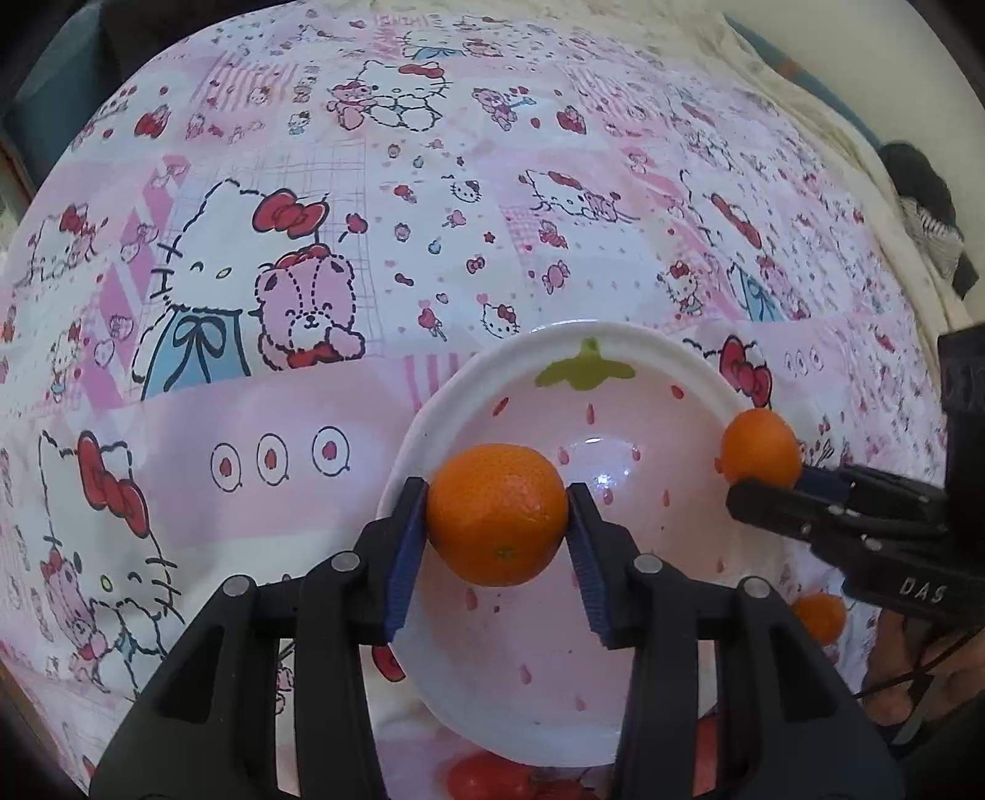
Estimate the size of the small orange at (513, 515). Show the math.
Actual size ≈ 3.9 cm
Endpoints: (426, 515), (567, 515)
Size in pixels = 567 − 426 = 141 px
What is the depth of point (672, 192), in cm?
22.5
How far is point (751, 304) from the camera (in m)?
0.205
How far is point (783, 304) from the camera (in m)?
0.220
